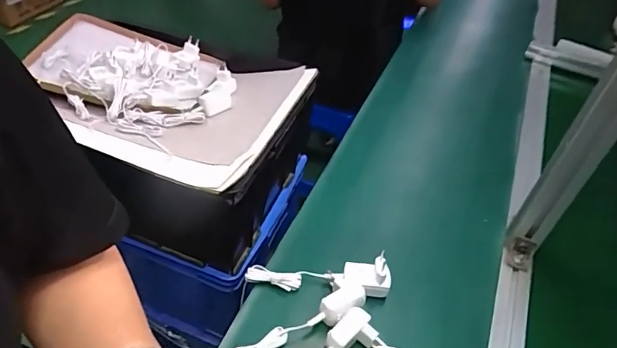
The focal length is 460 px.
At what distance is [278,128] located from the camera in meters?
0.827

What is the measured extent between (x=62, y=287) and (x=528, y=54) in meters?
1.234

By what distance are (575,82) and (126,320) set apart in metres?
1.206

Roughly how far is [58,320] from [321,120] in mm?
1421

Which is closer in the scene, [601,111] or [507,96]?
[601,111]

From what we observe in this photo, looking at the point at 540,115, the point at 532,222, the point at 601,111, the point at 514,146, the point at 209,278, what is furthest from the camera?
the point at 540,115

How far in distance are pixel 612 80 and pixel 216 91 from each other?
0.640 meters

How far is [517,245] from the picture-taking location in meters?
0.720

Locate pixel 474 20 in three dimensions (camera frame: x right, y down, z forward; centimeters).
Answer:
(49.2, -46.3, 150.8)

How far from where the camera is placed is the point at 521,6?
1.552 metres

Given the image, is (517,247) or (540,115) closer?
(517,247)

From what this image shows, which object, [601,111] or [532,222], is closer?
[601,111]

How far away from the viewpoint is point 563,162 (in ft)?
2.151

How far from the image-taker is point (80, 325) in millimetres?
298

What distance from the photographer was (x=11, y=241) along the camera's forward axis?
0.216 m

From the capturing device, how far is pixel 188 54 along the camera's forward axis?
1.022 m

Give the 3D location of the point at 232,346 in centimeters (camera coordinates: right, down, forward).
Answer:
(-9.6, 21.1, 54.9)

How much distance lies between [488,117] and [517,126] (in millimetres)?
62

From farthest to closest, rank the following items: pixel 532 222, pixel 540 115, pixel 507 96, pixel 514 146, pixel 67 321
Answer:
1. pixel 540 115
2. pixel 507 96
3. pixel 514 146
4. pixel 532 222
5. pixel 67 321

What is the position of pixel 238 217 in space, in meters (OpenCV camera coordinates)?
(-0.125, 0.076, 0.791)

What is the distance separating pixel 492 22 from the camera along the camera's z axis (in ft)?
4.793

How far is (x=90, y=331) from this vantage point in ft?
0.981

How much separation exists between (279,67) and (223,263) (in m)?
0.463
